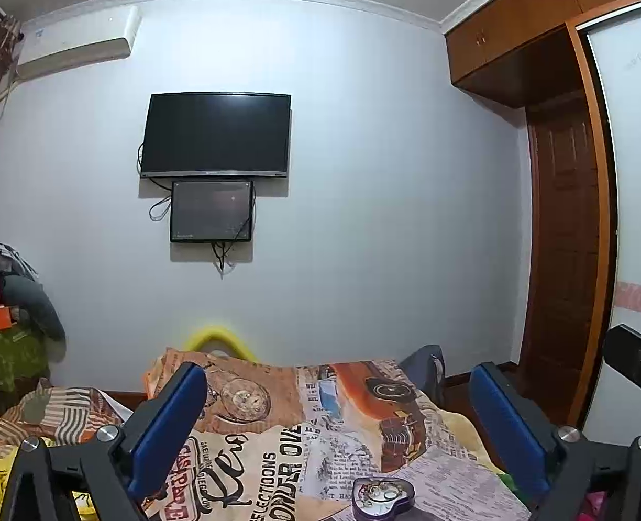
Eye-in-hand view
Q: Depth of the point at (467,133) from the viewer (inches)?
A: 72.6 inches
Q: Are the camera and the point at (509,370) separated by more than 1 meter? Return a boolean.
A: True
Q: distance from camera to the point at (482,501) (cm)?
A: 35.2 centimeters
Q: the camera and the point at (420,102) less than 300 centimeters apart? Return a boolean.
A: True
